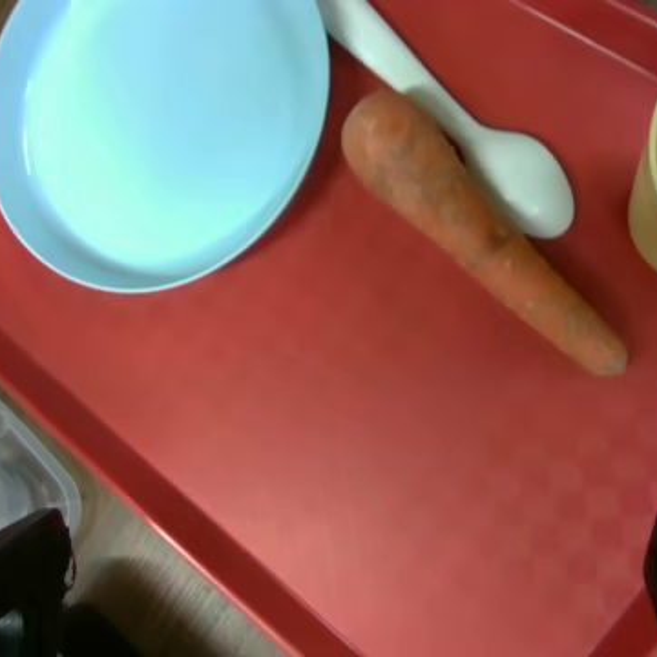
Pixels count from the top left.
### Are my finger tips less than 0.3m off from the carrot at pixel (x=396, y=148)? (yes/no)
Yes.

### Is the red tray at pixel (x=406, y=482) positioned to the left or right of the gripper in this frame?
right

### Where is the white spoon left-right relative to the gripper fingers, and how far (metres)? Use signs: + is left.
-0.062

### The pale blue bowl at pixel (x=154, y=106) sideways from the fingers: how far (metres)? Count left as positive.
0.105

### With 0.08m more along my pointing direction, would I still be short of the white spoon? (yes/no)
Yes.

### How much farther forward along the gripper's axis is the red tray than the fingertips (metres)?
0.132

